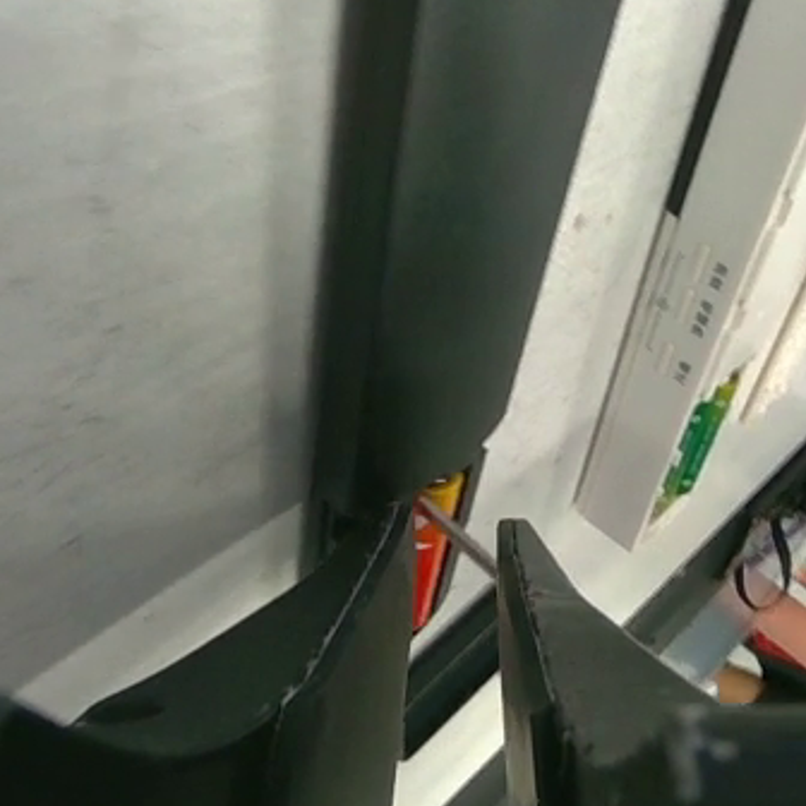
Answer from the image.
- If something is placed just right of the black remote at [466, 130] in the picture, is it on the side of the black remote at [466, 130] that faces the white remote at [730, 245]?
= yes
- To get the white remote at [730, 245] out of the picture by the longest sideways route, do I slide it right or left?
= left
